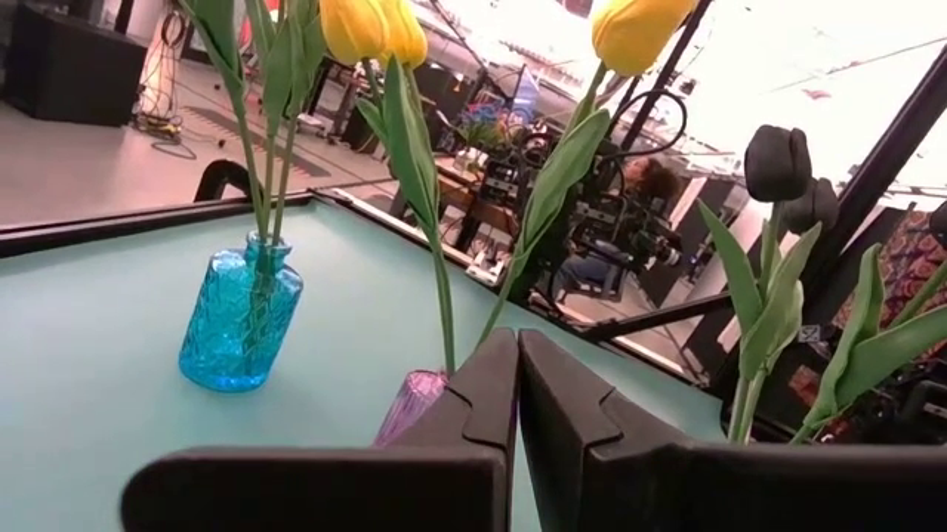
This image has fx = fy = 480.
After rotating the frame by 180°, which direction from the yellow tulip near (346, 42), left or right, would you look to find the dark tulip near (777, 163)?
Left

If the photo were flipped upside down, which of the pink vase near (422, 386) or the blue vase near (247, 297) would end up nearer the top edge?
The pink vase

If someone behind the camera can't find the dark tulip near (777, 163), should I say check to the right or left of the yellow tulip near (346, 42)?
Right

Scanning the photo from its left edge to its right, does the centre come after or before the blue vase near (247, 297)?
After

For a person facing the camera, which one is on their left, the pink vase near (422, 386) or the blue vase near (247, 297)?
The pink vase

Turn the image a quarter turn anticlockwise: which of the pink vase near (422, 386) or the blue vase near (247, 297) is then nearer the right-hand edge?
The pink vase

